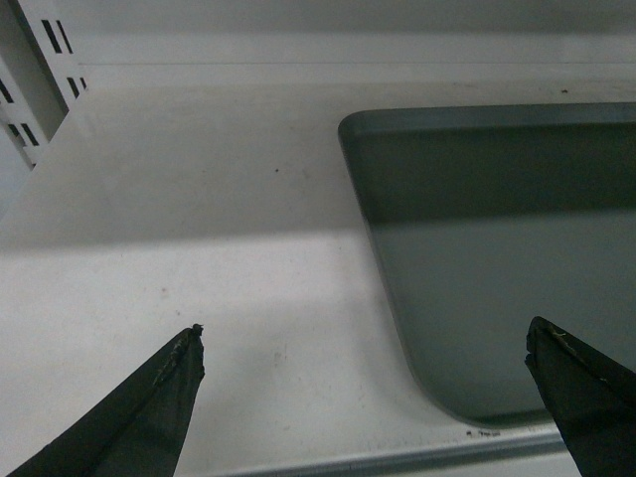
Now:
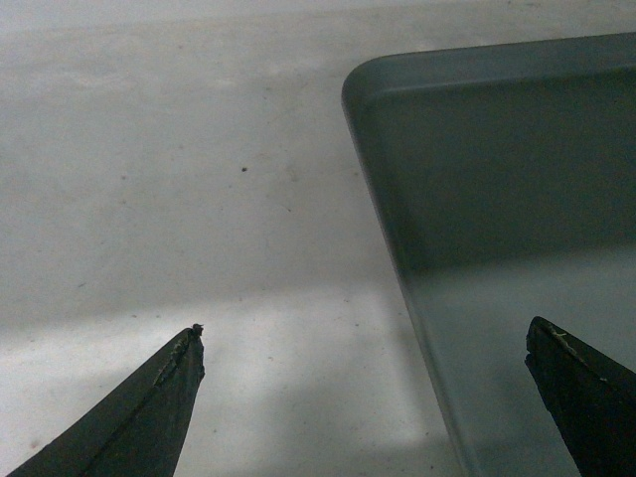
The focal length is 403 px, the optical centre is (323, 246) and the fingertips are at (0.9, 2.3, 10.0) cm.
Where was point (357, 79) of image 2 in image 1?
[348, 123]
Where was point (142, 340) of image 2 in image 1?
[218, 249]
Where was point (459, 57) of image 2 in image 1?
[413, 113]
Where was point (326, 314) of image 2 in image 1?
[322, 242]
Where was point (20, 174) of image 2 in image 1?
[140, 166]
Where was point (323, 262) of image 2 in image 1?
[322, 218]
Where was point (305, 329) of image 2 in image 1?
[310, 248]
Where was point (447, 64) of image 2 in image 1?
[406, 117]
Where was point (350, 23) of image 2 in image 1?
[345, 91]
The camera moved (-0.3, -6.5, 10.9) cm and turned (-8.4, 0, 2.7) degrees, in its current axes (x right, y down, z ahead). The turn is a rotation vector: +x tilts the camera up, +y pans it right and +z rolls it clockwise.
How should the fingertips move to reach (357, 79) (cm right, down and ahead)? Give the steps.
Same point in image 1: (348, 123)
Lens distortion: small
Corrected for the turn = (348, 123) rotated by (8.4, 0, -2.7) degrees = (342, 54)
Disparity in y = 54 - 79 = -25 px
Pixels from centre = 54 - 246 = -192 px
Depth = (focal length * move down - pixels from centre * move ahead) / disparity = (403 * (-6.5) - (-192) * 10.9) / (-25) = (-2619.5 - (-2092.8)) / (-25) = -526.7 / (-25) = 21.1 cm
Right of the camera = (x - centre x) * depth / focal length = (357 - 323) * 21.1 / 403 = 1.8 cm
Down from the camera = (y - centre y) * depth / focal length = (79 - 246) * 21.1 / 403 = -8.7 cm
From the fingertips = (right, down, depth) - fingertips = (1.8, -8.7, 21.1) - (0.9, 2.3, 10.0) = (0.9, -11.0, 11.1) cm
Between the fingers? no
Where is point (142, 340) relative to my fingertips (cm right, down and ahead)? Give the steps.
Same point in image 1: (218, 249)
Lens distortion: small
Corrected for the turn = (218, 249) rotated by (8.4, 0, -2.7) degrees = (216, 195)
Disparity in y = 195 - 340 = -145 px
Pixels from centre = 195 - 246 = -51 px
Depth = (focal length * move down - pixels from centre * move ahead) / disparity = (403 * (-6.5) - (-51) * 10.9) / (-145) = (-2619.5 - (-555.9)) / (-145) = -2063.6 / (-145) = 14.2 cm
Right of the camera = (x - centre x) * depth / focal length = (142 - 323) * 14.2 / 403 = -6.4 cm
Down from the camera = (y - centre y) * depth / focal length = (340 - 246) * 14.2 / 403 = 3.3 cm
From the fingertips = (right, down, depth) - fingertips = (-6.4, 3.3, 14.2) - (0.9, 2.3, 10.0) = (-7.3, 1.0, 4.2) cm
Between the fingers? no
